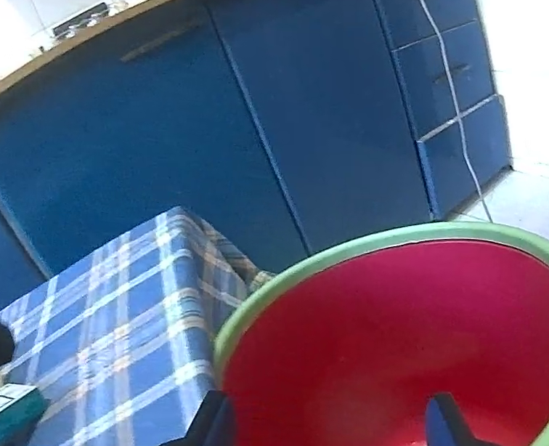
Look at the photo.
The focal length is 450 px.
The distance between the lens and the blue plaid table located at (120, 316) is 34.7 cm.
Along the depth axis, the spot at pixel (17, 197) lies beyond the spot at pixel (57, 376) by 32.9 cm.
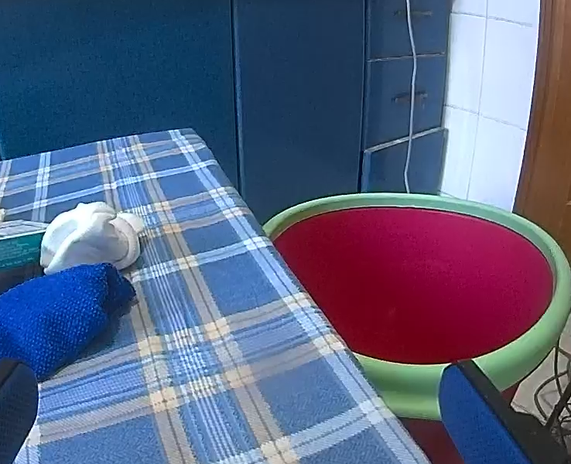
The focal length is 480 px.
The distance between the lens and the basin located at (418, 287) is 47.1 cm.
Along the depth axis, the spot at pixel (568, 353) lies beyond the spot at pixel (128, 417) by 75.1 cm.
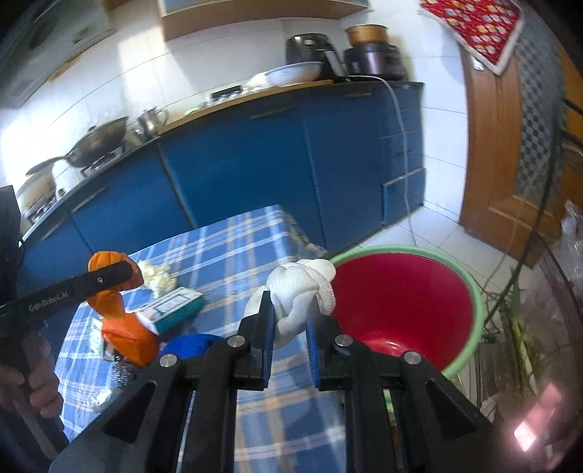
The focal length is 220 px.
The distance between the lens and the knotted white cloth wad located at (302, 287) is 10.8 cm.
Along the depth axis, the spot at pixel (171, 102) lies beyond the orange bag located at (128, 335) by 63.5 cm.
